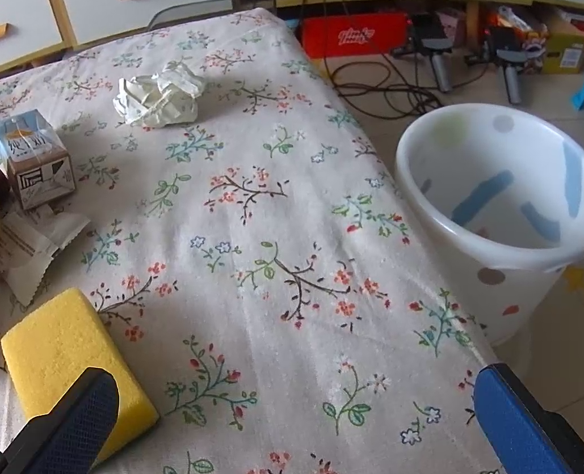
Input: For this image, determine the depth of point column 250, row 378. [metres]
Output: 0.188 m
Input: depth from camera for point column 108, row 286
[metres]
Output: 0.232 m
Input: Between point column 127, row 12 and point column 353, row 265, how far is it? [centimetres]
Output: 83.6 cm
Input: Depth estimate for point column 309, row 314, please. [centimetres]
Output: 21.0 cm
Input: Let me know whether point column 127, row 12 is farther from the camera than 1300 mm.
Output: no
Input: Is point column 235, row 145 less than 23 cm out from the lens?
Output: no
